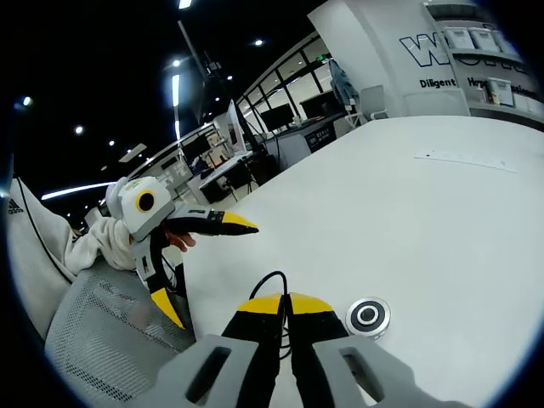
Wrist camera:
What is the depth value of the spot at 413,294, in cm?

13

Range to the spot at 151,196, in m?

0.18

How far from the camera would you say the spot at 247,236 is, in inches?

15

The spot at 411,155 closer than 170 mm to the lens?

no

